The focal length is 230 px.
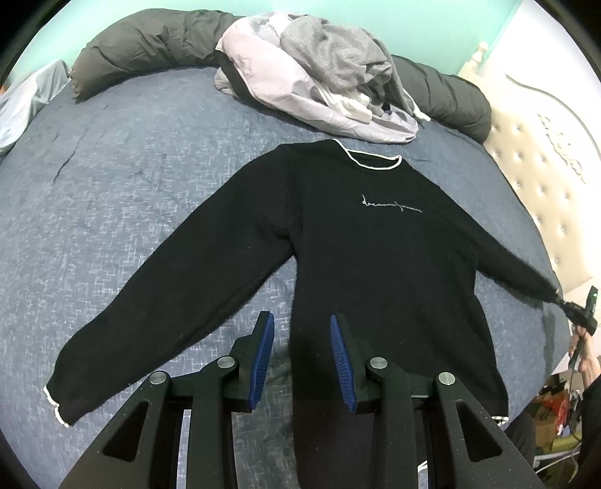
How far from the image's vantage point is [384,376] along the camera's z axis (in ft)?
0.22

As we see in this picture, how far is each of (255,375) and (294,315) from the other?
18.9 cm

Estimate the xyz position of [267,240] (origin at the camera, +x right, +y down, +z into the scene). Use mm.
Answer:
(-44, -23, 291)

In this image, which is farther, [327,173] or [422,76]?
[422,76]

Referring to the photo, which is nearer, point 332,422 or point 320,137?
point 332,422

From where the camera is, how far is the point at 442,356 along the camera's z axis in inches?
11.18

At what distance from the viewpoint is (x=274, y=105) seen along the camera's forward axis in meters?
0.40

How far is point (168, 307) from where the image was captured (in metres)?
0.22

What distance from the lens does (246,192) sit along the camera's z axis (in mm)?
305

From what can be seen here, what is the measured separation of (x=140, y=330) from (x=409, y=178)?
0.53 m

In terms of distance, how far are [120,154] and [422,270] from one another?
1.829 feet

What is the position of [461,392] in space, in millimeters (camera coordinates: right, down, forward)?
(51, 43, 53)

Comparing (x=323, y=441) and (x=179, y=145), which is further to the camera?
(x=179, y=145)

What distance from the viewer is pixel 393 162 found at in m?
0.46

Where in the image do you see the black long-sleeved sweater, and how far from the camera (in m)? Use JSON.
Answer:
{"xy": [361, 241], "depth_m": 0.332}

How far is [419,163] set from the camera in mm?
528

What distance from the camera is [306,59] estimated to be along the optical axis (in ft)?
1.22

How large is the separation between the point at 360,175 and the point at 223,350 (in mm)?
363
